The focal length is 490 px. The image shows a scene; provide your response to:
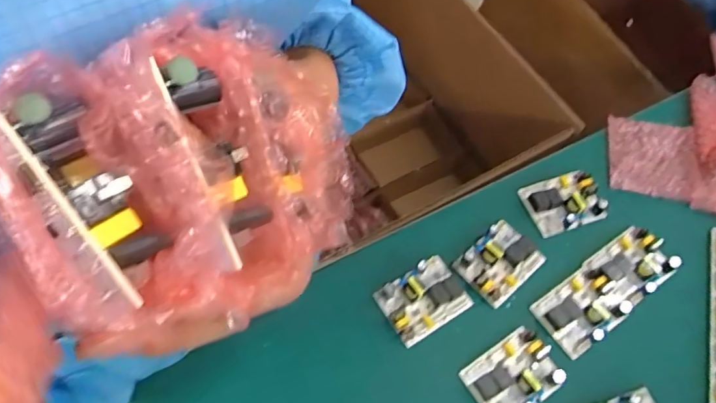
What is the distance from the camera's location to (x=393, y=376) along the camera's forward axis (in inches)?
20.39

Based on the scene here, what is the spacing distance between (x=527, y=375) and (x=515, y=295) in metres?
0.087

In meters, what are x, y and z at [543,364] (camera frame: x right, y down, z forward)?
(0.180, 0.158, 0.471)

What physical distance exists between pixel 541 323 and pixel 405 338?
141 mm

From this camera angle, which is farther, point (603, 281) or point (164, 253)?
point (603, 281)

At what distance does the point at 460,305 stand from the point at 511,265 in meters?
0.072

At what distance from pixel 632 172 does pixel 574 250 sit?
0.427ft

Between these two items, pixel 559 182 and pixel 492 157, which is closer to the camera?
pixel 559 182

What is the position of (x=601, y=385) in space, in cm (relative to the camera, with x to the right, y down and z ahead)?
(23.1, 17.4, 46.1)

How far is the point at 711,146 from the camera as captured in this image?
0.586 m

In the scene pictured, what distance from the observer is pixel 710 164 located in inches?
22.75

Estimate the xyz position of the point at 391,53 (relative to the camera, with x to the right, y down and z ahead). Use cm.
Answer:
(1.9, -8.2, 27.4)

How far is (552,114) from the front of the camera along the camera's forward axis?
0.657 meters

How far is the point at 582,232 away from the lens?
0.553 metres

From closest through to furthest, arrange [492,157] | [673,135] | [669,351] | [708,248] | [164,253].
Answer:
[164,253] → [669,351] → [708,248] → [673,135] → [492,157]

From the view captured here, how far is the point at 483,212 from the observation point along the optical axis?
55.8cm

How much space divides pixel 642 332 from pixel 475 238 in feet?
0.616

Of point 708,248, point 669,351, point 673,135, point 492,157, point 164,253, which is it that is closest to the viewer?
point 164,253

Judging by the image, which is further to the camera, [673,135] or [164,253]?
[673,135]

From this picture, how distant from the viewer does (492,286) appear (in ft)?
1.623

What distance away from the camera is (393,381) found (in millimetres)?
518

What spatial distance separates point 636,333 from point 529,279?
0.372ft

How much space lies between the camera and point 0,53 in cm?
14.7
